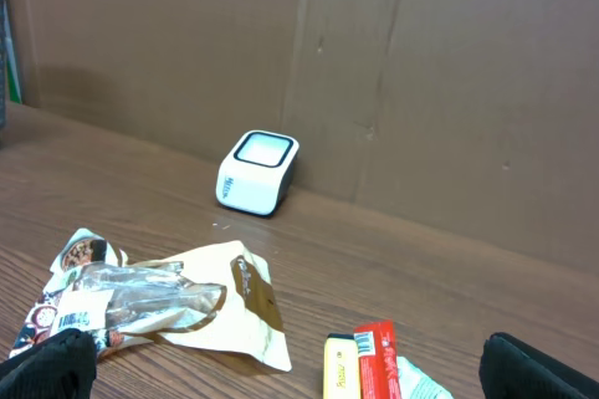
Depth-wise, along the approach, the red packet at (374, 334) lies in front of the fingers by 182 millimetres.
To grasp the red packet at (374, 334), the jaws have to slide right.
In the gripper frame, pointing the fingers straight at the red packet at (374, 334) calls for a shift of 68 millimetres to the right and 162 millimetres down.
